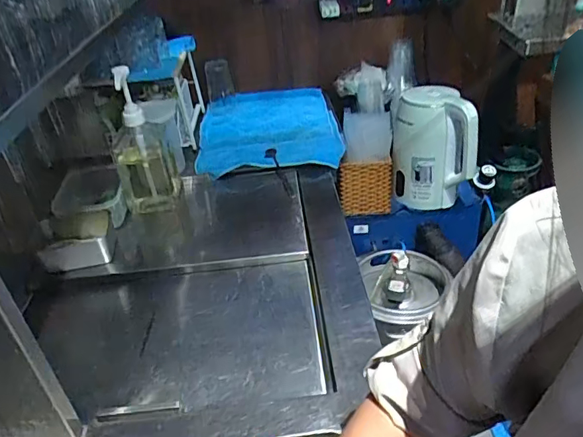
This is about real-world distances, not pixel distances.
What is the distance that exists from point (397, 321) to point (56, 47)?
2.873ft

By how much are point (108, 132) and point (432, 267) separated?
0.836m

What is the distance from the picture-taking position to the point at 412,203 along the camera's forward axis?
1194mm

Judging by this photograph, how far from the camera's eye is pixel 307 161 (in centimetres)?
113.4

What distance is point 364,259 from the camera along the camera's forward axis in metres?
1.198

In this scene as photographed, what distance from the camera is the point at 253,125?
1.266 metres

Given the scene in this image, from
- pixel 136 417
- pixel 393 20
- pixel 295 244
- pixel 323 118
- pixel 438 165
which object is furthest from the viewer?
pixel 393 20

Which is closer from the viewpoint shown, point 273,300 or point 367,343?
point 367,343

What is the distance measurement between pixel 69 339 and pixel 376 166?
2.422 feet

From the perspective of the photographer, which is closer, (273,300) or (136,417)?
(136,417)

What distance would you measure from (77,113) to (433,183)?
81.7cm

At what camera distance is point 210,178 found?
107.8cm

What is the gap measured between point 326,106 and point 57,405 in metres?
1.041

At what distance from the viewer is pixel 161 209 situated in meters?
1.022

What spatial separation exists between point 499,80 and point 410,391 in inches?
47.12

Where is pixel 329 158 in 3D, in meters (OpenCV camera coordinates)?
(0.090, -0.142, 1.149)

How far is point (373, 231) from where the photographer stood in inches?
47.79

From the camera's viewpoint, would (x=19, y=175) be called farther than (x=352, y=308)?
Yes

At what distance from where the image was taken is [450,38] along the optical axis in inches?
50.90

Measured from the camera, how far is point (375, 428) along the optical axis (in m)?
0.414

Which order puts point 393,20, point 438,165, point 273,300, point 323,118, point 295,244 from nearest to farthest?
point 273,300, point 295,244, point 438,165, point 323,118, point 393,20

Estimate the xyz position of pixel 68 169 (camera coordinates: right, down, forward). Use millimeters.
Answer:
(-508, -111, 1106)

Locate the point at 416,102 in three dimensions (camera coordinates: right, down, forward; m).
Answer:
(0.283, -0.262, 1.099)
